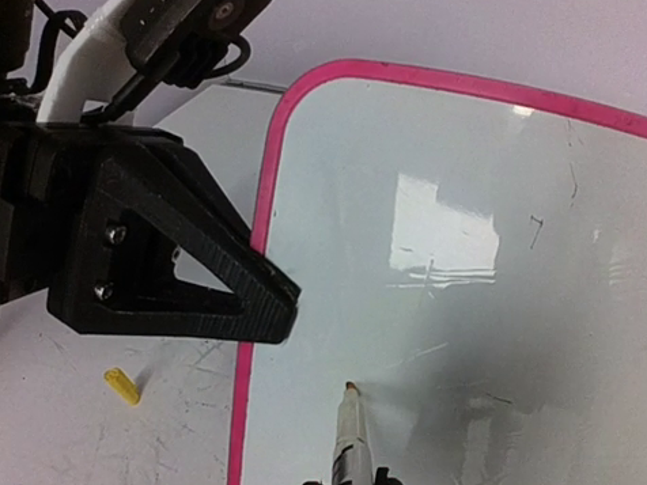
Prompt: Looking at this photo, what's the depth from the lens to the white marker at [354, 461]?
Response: Approx. 99 mm.

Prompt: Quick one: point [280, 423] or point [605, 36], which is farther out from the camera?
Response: Point [605, 36].

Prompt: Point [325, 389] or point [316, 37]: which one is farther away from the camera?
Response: Point [316, 37].

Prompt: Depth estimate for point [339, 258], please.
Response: Approx. 135 mm.

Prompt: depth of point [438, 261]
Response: Approx. 123 mm.

